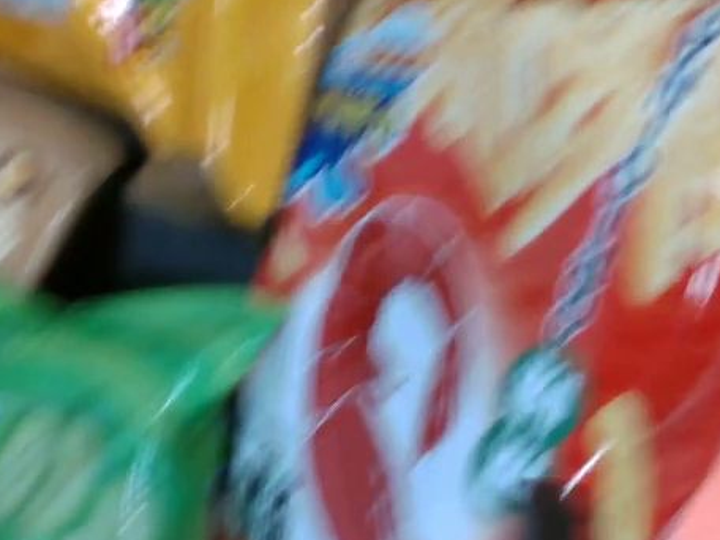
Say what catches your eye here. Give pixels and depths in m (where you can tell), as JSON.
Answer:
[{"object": "green bag", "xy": [84, 458], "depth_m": 0.242}, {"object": "red bag", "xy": [525, 283]}]

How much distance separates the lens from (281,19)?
247mm

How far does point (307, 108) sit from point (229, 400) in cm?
7.8

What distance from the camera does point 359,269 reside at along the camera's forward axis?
0.231 metres

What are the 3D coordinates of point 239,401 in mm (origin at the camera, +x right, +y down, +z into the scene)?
(-31, 34, 247)

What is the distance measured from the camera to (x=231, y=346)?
0.239 metres

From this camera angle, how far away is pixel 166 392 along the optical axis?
0.234 m

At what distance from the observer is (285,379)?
23.8 centimetres

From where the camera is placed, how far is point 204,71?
10.02 inches

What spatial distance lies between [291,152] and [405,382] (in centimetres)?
7.0

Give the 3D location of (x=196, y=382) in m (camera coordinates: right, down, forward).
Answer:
(-0.041, 0.028, 0.236)

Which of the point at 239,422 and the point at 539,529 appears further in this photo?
the point at 239,422

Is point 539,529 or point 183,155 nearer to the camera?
point 539,529

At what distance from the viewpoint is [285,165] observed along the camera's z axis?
0.248 meters

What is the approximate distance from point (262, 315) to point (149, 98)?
0.226 ft

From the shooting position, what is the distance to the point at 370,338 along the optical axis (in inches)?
8.85

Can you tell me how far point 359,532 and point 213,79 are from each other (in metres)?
0.123
